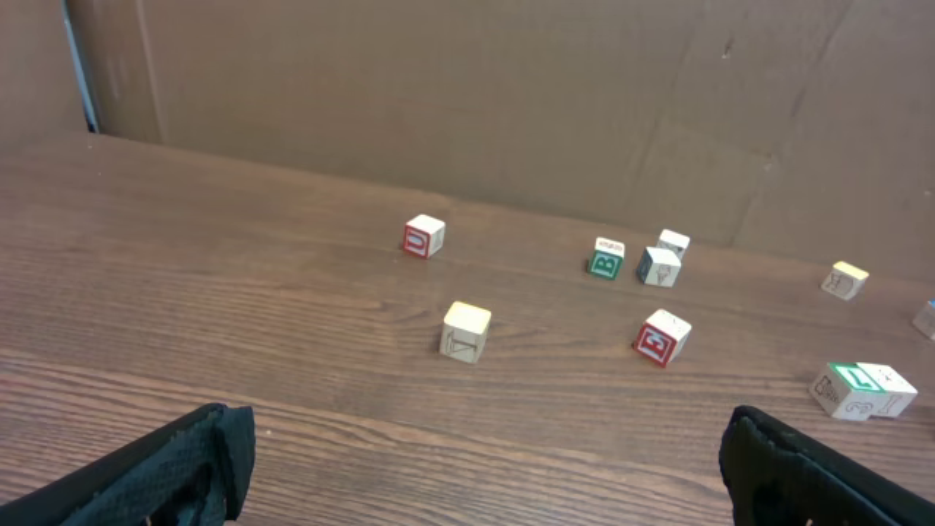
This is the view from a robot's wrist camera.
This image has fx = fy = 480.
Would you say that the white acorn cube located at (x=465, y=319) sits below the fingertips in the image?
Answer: No.
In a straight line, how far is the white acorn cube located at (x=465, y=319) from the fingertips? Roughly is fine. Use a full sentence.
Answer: The gap from the gripper tips to the white acorn cube located at (x=465, y=319) is around 255 mm.
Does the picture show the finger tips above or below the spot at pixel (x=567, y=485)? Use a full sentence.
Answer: The finger tips appear above the spot at pixel (x=567, y=485) in the picture.
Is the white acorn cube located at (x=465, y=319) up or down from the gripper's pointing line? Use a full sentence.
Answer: To aim directly at the white acorn cube located at (x=465, y=319), the end effector must shift, in its own frame, down.
